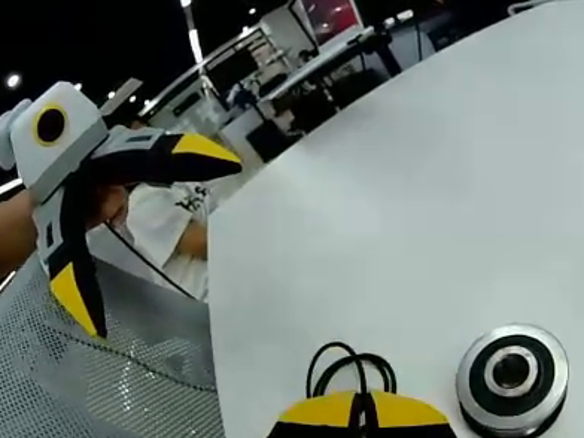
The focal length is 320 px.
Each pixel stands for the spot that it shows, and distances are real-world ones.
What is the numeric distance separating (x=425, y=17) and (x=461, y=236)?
1.922 meters

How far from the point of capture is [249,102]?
3270 millimetres

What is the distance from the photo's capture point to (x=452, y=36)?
4.757 ft

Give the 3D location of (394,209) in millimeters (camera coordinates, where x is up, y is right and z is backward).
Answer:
(8, 77, -229)

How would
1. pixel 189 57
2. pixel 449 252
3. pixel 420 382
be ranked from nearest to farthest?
pixel 420 382 < pixel 449 252 < pixel 189 57

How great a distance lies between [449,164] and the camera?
22.8 cm

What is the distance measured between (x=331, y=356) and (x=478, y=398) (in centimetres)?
9.2

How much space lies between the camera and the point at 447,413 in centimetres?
9.7

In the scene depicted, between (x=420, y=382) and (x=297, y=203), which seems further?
(x=297, y=203)

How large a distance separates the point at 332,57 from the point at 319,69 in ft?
0.128

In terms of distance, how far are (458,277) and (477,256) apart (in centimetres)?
1.7

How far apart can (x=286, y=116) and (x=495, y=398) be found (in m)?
3.743

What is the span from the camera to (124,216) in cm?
26.6

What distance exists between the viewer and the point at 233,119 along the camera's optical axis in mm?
3406

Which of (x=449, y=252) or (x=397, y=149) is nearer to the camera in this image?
(x=449, y=252)

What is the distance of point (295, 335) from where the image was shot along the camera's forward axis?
19.2cm

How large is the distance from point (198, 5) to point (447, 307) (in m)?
4.069

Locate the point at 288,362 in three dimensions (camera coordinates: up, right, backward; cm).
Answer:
(-8.6, -0.5, -17.7)

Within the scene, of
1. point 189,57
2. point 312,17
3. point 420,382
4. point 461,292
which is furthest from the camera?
point 189,57

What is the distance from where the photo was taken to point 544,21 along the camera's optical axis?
0.410 meters

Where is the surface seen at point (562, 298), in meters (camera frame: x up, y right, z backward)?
(-0.035, 0.115, -0.096)

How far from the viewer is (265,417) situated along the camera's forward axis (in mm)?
154

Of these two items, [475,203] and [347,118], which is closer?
[475,203]
